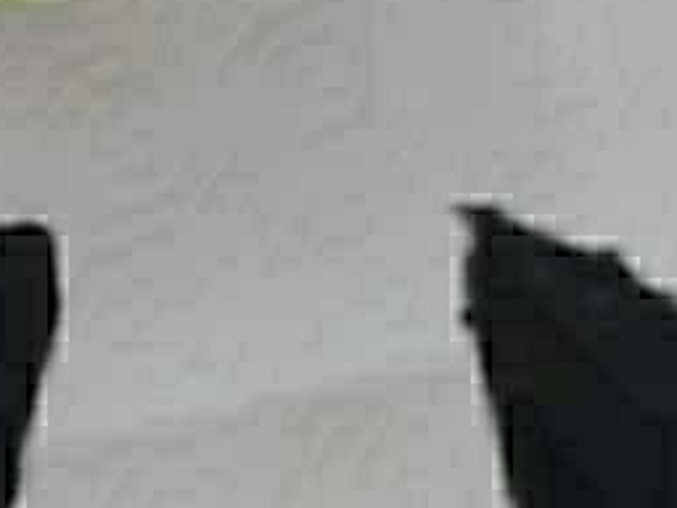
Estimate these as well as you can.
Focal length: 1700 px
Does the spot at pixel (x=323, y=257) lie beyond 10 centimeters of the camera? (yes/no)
Yes
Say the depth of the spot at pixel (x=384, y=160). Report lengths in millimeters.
268 millimeters
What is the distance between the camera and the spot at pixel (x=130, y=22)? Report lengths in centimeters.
27.2 centimeters
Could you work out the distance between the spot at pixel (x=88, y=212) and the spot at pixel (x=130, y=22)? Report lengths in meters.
0.031 meters
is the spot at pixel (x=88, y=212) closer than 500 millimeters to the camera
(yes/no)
Yes
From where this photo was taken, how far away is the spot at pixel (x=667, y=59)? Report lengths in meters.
0.266 meters
